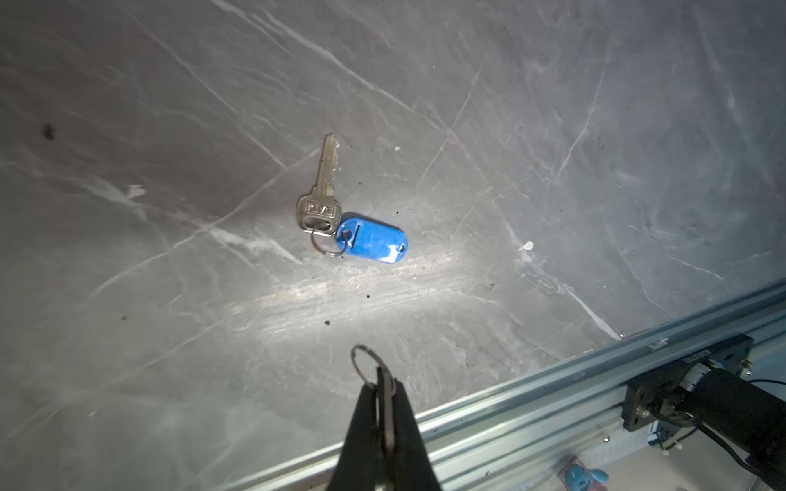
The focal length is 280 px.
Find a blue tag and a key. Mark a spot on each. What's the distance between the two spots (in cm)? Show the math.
Blue tag: at (375, 241), depth ≈ 17.4 cm
Key: at (317, 213), depth ≈ 16.3 cm
Gap across the image ≈ 3.7 cm
Depth gap = 17.4 − 16.3 = 1.1 cm
Total distance = √(gap across the image² + depth gap²) = √(3.7² + 1.1²) = 3.9 cm
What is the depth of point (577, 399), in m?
0.297
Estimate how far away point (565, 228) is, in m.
0.221
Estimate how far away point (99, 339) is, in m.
0.149
